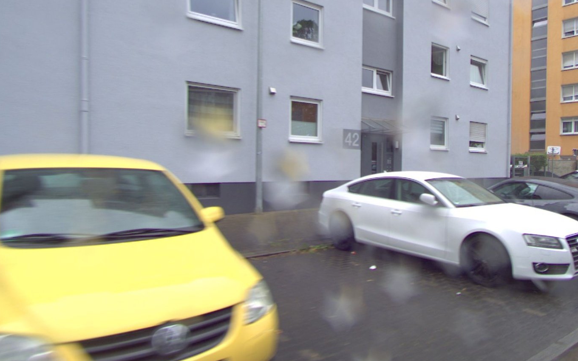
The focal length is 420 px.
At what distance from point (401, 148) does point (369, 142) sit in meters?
1.35

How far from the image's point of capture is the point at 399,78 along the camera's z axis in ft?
48.6

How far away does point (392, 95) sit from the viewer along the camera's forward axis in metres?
14.7

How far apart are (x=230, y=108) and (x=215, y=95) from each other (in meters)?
0.49

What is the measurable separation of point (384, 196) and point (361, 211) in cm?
52

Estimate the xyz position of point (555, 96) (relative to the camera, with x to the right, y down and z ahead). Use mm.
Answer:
(23682, -7176, 35422)

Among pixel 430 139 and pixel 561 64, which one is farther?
pixel 561 64

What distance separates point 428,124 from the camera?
15563mm

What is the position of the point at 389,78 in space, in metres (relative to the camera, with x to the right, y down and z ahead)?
(3.65, -3.55, 14.94)

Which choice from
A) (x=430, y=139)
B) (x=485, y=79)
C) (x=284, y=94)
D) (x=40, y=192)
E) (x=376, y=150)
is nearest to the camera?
(x=40, y=192)

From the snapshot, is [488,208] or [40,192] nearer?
[40,192]

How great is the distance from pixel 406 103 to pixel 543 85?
29.2m

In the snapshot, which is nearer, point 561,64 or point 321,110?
point 321,110

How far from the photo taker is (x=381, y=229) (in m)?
6.72

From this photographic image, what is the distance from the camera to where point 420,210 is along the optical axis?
6091mm

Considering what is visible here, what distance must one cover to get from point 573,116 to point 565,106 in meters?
1.04

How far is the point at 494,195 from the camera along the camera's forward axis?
659 cm

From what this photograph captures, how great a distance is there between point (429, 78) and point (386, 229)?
10648 millimetres

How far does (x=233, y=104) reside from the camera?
1111cm

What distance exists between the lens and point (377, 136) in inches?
570

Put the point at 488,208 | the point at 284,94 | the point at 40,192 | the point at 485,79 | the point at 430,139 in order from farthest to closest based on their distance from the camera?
the point at 485,79 > the point at 430,139 > the point at 284,94 > the point at 488,208 > the point at 40,192

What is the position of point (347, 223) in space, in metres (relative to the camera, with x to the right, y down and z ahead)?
(1.04, 0.73, 7.39)

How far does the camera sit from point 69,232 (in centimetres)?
427
